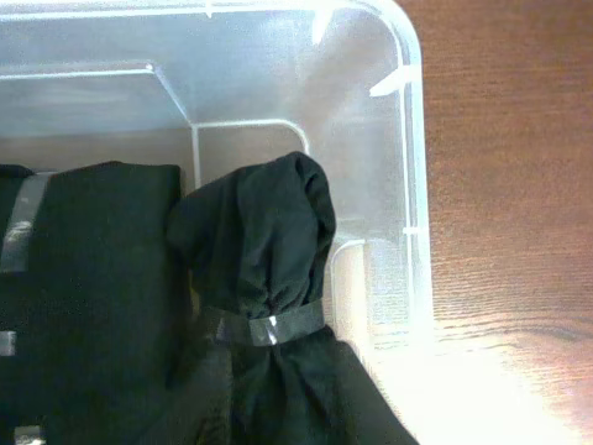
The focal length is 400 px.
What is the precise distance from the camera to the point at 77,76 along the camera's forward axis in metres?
0.172

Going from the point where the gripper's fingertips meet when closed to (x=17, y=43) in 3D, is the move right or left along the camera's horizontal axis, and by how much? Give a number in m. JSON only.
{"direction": "left", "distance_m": 0.095}

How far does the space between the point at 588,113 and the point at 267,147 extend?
0.240 meters

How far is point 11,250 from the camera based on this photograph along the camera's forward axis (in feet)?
0.645

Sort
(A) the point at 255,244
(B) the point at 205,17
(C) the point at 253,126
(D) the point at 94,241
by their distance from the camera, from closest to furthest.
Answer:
1. (B) the point at 205,17
2. (A) the point at 255,244
3. (D) the point at 94,241
4. (C) the point at 253,126

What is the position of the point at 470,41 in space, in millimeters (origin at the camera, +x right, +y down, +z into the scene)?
(124, -130, 298)

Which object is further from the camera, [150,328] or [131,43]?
[150,328]

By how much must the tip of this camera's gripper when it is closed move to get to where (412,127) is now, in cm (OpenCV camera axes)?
(5.0, -6.9, 5.6)

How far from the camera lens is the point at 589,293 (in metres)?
0.316

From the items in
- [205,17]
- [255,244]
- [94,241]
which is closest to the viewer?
[205,17]

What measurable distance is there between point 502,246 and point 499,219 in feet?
0.065

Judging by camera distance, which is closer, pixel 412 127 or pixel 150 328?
pixel 412 127

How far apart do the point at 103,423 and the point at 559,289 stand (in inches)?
12.60

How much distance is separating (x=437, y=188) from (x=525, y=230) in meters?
0.074

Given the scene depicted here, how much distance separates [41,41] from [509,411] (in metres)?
0.366

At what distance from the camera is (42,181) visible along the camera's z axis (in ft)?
0.694

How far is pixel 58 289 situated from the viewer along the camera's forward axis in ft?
0.648

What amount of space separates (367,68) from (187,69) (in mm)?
80

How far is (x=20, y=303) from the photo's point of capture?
19.4cm

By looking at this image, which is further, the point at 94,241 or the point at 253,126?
the point at 253,126

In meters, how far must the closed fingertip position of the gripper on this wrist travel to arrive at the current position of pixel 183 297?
0.158

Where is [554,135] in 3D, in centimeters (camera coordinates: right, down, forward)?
(18.8, -6.4, 30.9)

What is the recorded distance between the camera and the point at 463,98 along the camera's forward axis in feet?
0.976

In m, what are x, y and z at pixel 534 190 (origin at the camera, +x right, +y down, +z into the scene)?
(0.173, -0.023, 0.307)

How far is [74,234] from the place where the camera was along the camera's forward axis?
7.96 inches

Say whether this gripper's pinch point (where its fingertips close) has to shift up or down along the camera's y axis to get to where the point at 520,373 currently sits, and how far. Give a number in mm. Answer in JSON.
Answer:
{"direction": "down", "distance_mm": 77}

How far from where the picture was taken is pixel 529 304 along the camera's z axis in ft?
1.013
